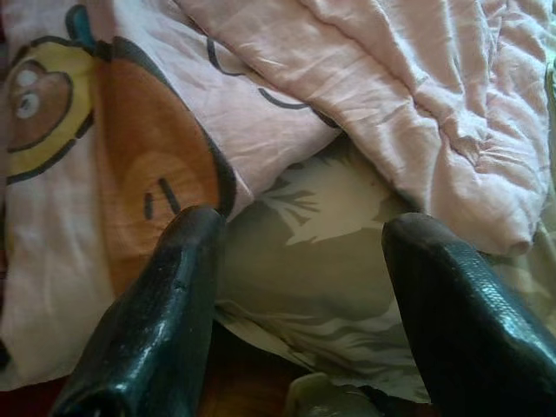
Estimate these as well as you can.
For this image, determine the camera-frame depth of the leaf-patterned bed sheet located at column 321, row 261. Depth: 0.220 m.
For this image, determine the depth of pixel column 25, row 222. Depth: 0.160 m.
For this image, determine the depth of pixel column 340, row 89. Depth: 0.197 m.
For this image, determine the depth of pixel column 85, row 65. Depth: 0.174 m.
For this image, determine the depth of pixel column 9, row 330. Depth: 0.155 m.
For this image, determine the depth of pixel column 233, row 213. Depth: 0.180 m.
